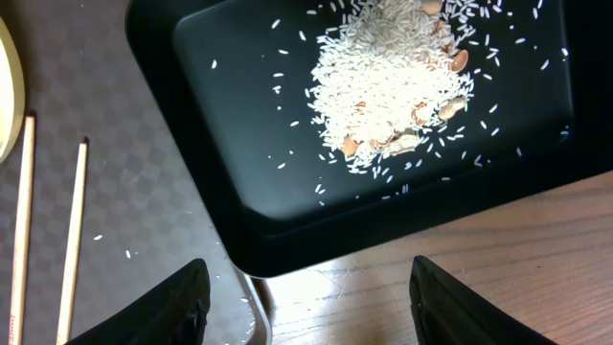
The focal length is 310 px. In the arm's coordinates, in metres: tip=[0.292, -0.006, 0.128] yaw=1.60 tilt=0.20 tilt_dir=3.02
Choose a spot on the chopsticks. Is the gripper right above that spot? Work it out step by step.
Chopsticks: pixel (23, 220)
Going straight down, the gripper lands at: (299, 175)
Error right in the picture ~ -0.211 m
Error up in the picture ~ -0.035 m
Picture right, in the arm's axes = (cos(yaw), sin(yaw)) = (cos(1.60), sin(1.60)) = (-0.029, 1.000)
Picture up, in the arm's axes = (-sin(yaw), cos(yaw)) = (-1.000, -0.029)
Move = error right * picture right + error up * picture up = -0.211 * (-0.029, 1.000) + (-0.035) * (-1.000, -0.029) = (0.041, -0.210) m
Target = tip + move = (0.292, -0.006) + (0.041, -0.210) = (0.333, -0.216) m
Length of the move = sqrt(0.041**2 + (-0.210)**2) = 0.214 m
Lined up (within 0.02 m)? 0.214 >= 0.02, so no
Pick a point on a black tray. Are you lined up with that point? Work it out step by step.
Black tray: pixel (239, 144)
Going straight down, the gripper lands at: (299, 175)
Error right in the picture ~ -0.042 m
Error up in the picture ~ 0.023 m
Picture right, in the arm's axes = (cos(yaw), sin(yaw)) = (cos(1.60), sin(1.60)) = (-0.029, 1.000)
Picture up, in the arm's axes = (-sin(yaw), cos(yaw)) = (-1.000, -0.029)
Move = error right * picture right + error up * picture up = -0.042 * (-0.029, 1.000) + 0.023 * (-1.000, -0.029) = (-0.022, -0.043) m
Target = tip + move = (0.292, -0.006) + (-0.022, -0.043) = (0.270, -0.049) m
Length of the move = sqrt((-0.022)**2 + (-0.043)**2) = 0.048 m
Lined up (within 0.02 m)? 0.048 >= 0.02, so no
